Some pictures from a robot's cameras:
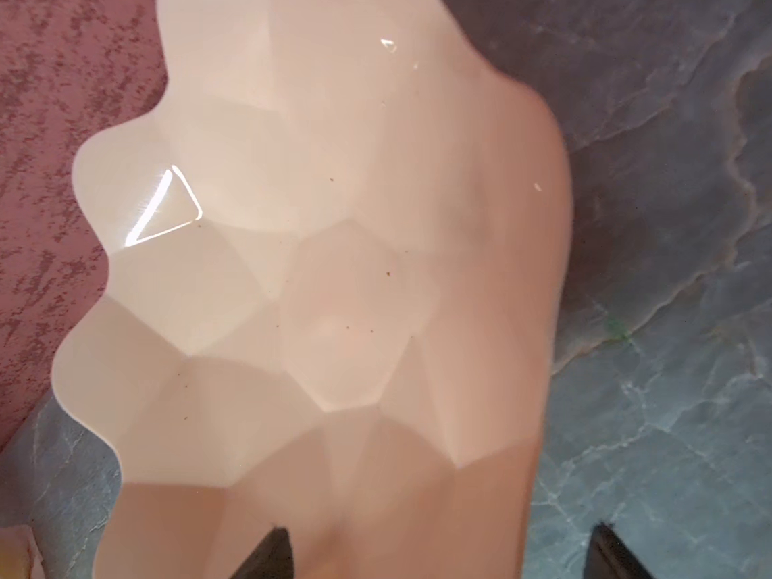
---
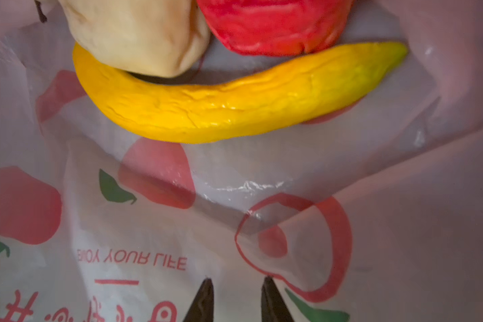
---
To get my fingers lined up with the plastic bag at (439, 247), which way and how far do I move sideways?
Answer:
That's 10.1 centimetres to the right.
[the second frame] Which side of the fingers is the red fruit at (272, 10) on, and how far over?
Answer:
Probably 1.6 centimetres to the right.
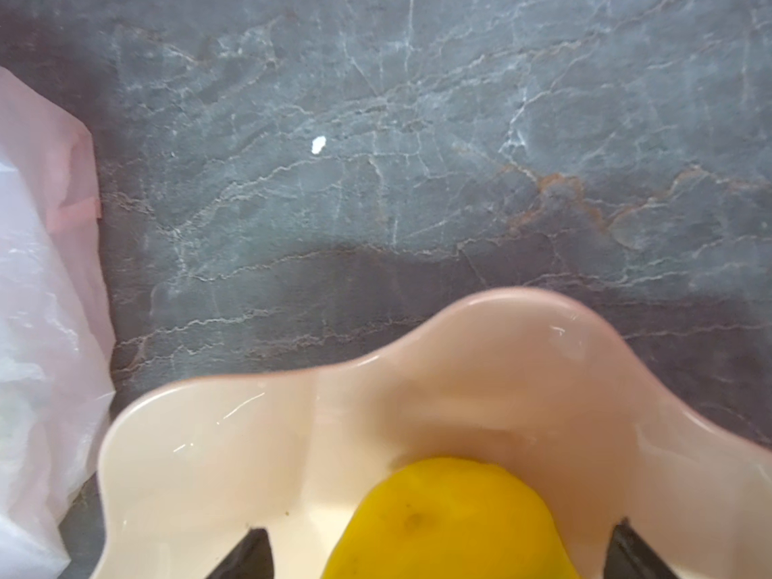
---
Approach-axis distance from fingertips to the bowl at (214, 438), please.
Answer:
Close to 2.7 centimetres.
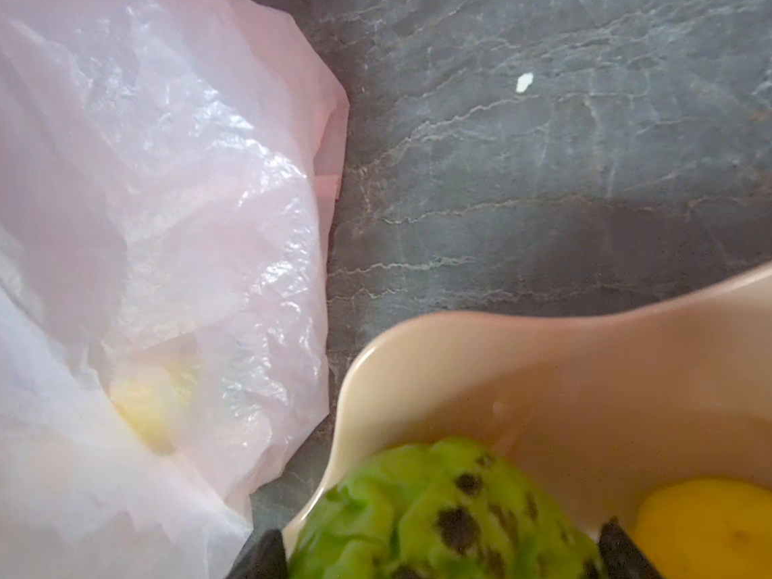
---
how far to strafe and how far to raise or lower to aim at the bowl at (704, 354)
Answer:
Adjust 5.8 centimetres to the right and 3.5 centimetres up.
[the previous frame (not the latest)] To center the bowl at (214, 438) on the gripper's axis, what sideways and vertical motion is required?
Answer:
The offset is 5.3 centimetres to the left and 0.7 centimetres up.
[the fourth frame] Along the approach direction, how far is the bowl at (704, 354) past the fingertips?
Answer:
Looks like 1.8 centimetres.
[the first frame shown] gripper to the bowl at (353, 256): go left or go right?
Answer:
left
